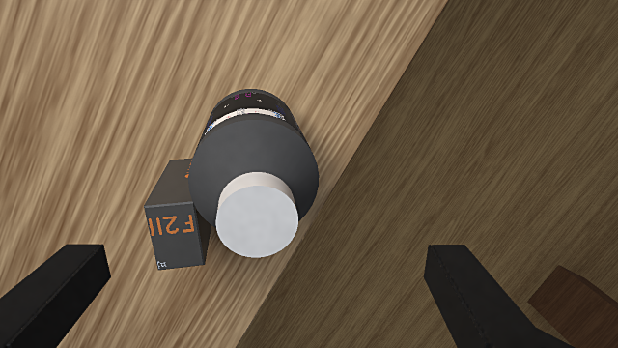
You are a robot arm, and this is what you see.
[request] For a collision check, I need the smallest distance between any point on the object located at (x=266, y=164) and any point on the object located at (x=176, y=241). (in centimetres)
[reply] 0.5
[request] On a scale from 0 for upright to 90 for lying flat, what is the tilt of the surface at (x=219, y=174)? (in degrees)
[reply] 35
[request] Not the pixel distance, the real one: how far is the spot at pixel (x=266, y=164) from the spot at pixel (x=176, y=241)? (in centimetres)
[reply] 7.8
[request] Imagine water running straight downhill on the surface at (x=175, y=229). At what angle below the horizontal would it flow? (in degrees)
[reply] 0
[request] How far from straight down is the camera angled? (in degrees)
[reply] 24
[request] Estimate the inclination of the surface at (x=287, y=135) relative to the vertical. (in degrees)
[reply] 34
